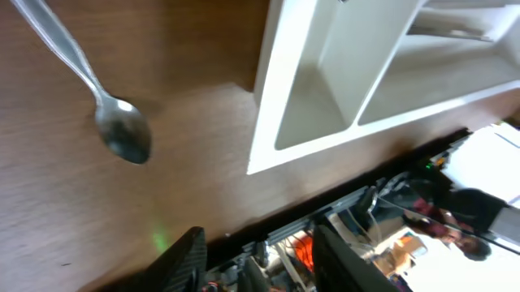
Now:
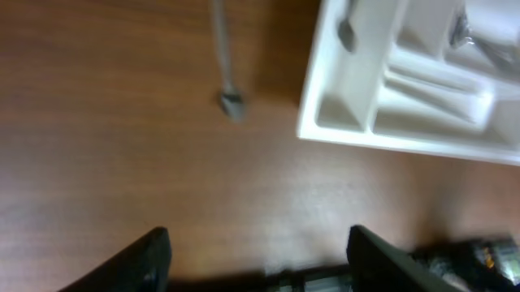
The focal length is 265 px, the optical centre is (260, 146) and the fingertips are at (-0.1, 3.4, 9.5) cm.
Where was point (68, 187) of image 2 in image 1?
out of view
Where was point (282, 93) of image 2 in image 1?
[217, 81]
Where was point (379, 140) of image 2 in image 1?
[363, 130]
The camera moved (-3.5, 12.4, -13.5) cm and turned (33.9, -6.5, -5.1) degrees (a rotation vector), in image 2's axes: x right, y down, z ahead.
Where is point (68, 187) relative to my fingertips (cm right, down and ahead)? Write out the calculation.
Match in image 1: out of view, so can't triangulate
Depth by eye ≈ 25.7 cm
Right of the camera ≈ -18.9 cm
Down from the camera ≈ 4.0 cm
From the fingertips = (right, down, depth) - fingertips = (-18.9, 4.0, 25.7) - (-0.1, 3.4, 9.5) = (-18.8, 0.6, 16.2) cm
Would closing now pinch that exact spot? no
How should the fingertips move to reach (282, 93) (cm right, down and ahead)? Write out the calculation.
Match in image 1: (217, 81)
Lens distortion: small
Without the rotation = (217, 81) rotated by (-33.9, 6.5, 5.1) degrees = (246, 240)
Parallax in y = 240 - 93 = 147 px
Pixels from centre = 240 - 146 = 94 px
Depth = (focal length * move down - pixels from centre * move ahead) / parallax = (265 * 12.4 - 94 * (-13.5)) / 147 = (3286 - (-1269)) / 147 = 4555 / 147 = 31.0 cm
Right of the camera = (x - centre x) * depth / focal length = (282 - 260) * 31.0 / 265 = 2.6 cm
Down from the camera = (y - centre y) * depth / focal length = (93 - 146) * 31.0 / 265 = -6.2 cm
From the fingertips = (right, down, depth) - fingertips = (2.6, -6.2, 31.0) - (-0.1, 3.4, 9.5) = (2.7, -9.6, 21.5) cm
Would closing now pinch that exact spot? no
